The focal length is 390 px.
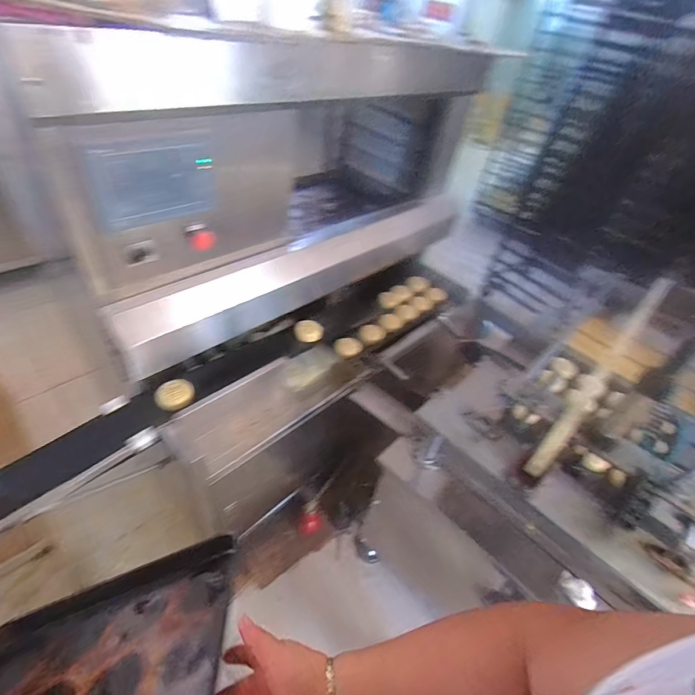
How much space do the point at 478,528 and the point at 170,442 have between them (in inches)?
27.84

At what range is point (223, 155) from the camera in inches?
33.10

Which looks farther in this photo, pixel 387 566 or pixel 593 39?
pixel 593 39

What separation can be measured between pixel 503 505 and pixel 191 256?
0.918m

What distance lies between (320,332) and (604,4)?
2.406 meters

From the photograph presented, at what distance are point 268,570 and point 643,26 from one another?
2.635m

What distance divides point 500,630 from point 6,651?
68.4cm

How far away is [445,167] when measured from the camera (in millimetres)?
1477

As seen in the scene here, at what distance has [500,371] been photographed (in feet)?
4.349

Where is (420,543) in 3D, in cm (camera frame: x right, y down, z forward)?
(23.5, 62.8, 123.7)

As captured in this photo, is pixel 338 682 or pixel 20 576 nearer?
pixel 338 682

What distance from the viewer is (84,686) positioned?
0.474 m

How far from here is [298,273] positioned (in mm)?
1267

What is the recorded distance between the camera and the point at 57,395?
1.638 metres

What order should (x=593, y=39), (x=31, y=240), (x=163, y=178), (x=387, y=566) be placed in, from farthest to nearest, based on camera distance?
(x=593, y=39) → (x=387, y=566) → (x=31, y=240) → (x=163, y=178)

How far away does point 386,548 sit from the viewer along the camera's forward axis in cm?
129.3

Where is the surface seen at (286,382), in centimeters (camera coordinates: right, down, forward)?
(-16.9, 9.6, 106.8)

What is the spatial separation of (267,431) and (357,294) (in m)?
0.540

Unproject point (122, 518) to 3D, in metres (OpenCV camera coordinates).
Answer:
(-0.777, 0.590, 1.333)

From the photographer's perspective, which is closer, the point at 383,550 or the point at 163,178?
the point at 163,178

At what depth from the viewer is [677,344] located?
1.373m

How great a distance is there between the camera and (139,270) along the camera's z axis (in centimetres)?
78.3

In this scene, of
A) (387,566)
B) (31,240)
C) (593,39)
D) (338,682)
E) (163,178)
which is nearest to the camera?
(338,682)
